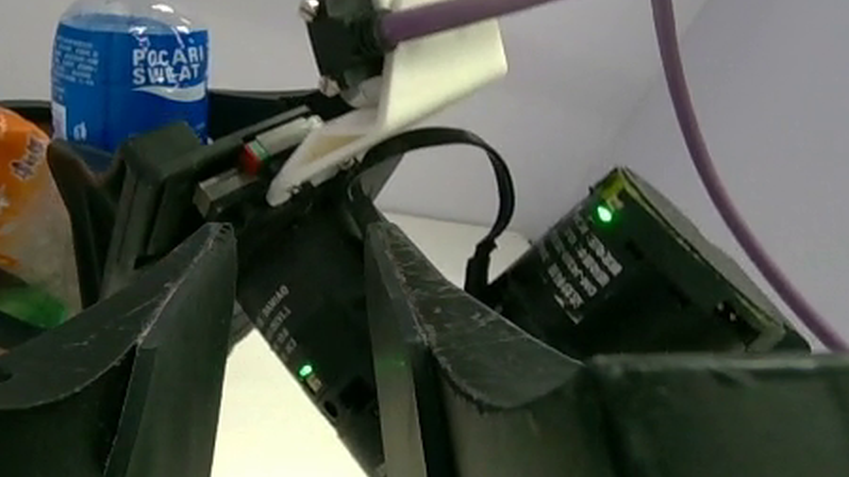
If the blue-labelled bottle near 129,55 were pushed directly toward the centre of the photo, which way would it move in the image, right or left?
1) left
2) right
2) right
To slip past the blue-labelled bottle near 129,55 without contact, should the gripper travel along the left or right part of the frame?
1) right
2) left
1) right
